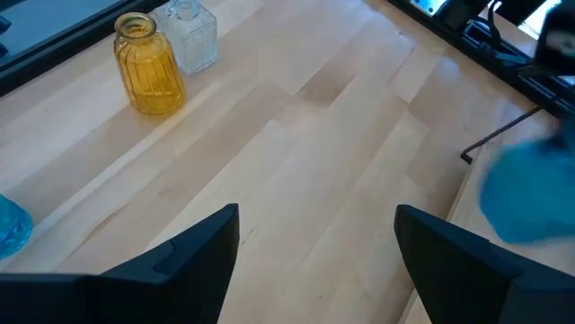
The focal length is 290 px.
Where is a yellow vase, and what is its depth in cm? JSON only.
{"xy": [142, 48], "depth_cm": 28.2}
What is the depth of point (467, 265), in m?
0.069
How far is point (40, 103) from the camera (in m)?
0.334
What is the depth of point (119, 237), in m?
0.298
